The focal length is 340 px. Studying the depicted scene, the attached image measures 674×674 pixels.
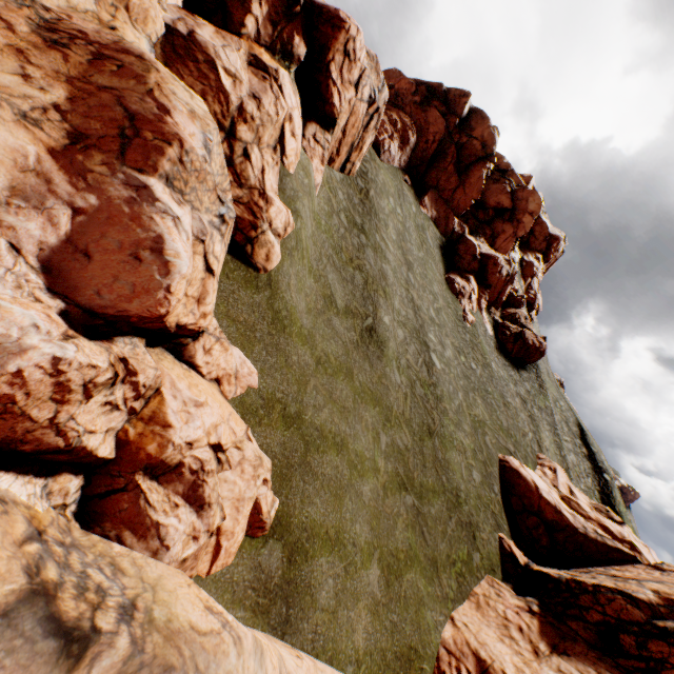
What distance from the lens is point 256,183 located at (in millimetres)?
12570

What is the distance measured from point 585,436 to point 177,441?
70.7m

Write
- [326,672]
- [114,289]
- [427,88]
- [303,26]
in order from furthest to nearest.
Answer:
[427,88] > [303,26] > [326,672] > [114,289]

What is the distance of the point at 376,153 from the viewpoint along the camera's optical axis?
1224 inches

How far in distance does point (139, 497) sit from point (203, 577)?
322 cm

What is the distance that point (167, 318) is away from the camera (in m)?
6.62

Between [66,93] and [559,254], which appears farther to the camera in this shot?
[559,254]

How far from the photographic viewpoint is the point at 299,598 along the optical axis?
1059 centimetres

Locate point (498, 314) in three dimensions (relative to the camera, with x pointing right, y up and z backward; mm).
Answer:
(21196, 2969, -44188)

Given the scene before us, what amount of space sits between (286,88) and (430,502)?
2162 cm

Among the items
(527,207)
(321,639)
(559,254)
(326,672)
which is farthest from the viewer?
(559,254)

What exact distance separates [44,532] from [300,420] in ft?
26.8

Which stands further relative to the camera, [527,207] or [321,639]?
[527,207]

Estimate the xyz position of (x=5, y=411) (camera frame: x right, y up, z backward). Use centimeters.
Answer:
(-483, -108, -491)

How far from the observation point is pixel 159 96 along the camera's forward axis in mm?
7020

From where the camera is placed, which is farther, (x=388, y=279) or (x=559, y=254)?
(x=559, y=254)

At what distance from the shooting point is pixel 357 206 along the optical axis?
22.9 meters

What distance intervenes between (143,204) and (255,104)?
8360 millimetres

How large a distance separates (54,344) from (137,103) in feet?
16.6

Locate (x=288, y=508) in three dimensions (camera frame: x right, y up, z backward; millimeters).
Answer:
(-1644, -5745, -11312)

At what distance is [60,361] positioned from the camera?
16.9ft

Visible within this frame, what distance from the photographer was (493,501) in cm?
2364

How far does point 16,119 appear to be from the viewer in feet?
18.2
